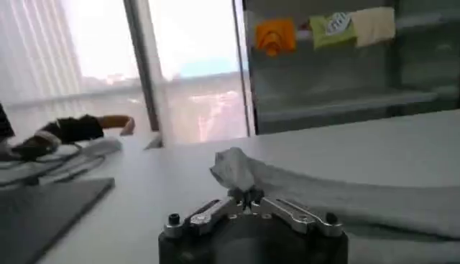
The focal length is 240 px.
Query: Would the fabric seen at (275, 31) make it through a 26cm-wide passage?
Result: yep
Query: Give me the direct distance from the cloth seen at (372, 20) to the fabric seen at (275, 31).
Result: Somewhere around 45.1cm.
